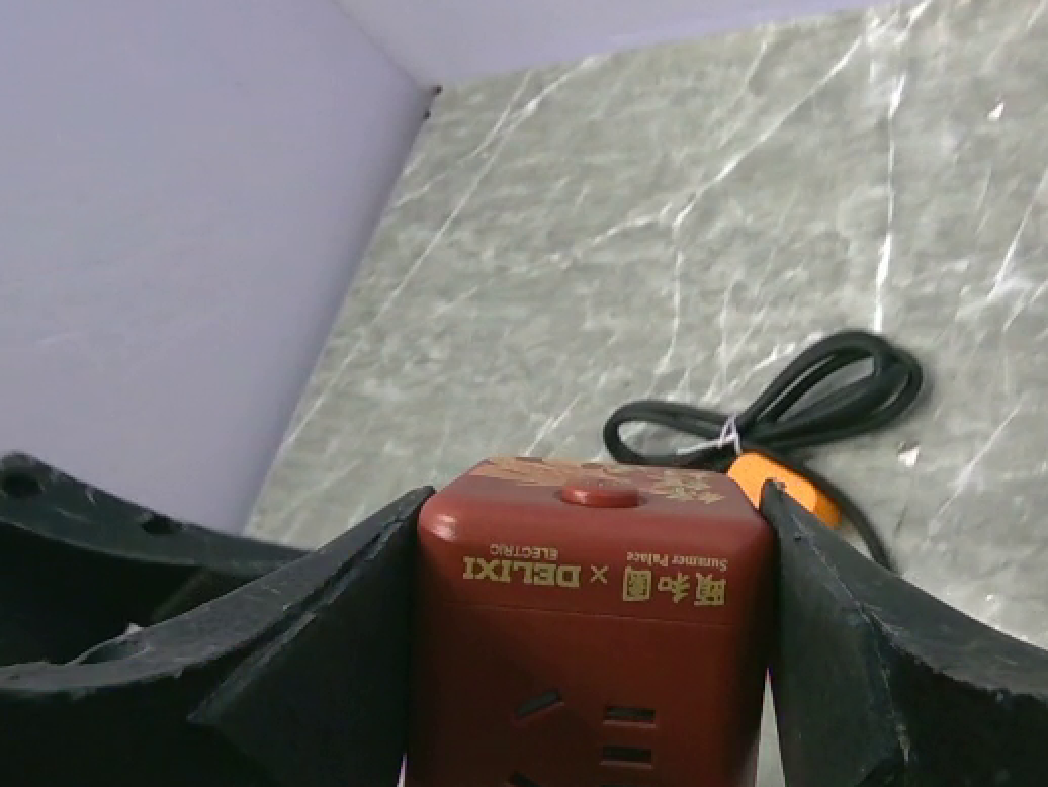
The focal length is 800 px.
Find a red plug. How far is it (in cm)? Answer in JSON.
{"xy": [595, 599], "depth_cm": 11.5}
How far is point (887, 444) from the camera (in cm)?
38.5
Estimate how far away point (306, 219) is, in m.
0.71
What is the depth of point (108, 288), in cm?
59.6
